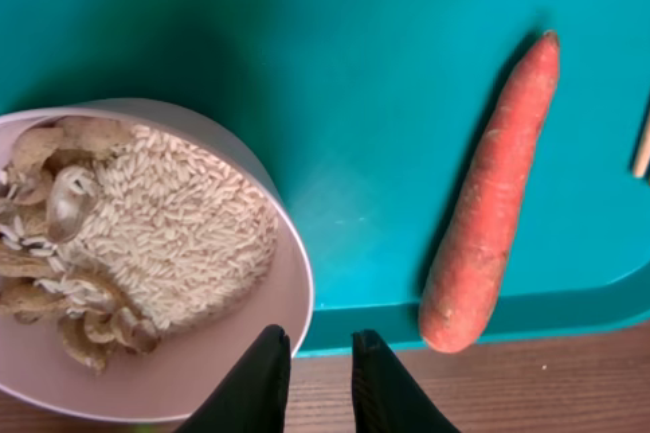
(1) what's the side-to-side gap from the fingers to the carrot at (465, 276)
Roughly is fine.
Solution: 56 mm to the right.
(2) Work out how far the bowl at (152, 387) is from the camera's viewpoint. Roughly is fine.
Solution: 163 mm.
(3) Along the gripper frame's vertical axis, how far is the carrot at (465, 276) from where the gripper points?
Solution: 30 mm down.
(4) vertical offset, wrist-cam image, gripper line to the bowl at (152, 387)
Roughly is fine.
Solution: 65 mm down.
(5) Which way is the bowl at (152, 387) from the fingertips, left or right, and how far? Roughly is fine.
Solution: 63 mm to the left.
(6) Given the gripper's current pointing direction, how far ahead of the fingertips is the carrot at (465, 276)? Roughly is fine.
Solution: 66 mm.
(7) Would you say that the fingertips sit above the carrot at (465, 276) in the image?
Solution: No.
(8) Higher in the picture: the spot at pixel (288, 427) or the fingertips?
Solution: The fingertips.
